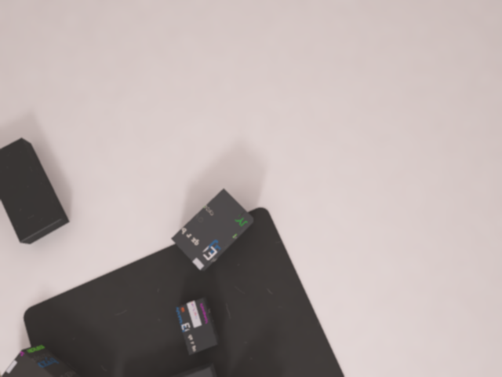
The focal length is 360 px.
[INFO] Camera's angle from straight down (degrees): 14 degrees
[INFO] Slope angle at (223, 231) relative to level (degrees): 0 degrees
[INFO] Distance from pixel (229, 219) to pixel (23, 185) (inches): 10 in
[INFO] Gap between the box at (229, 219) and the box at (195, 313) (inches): 1 in
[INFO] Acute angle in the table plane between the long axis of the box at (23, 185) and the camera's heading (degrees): 31 degrees
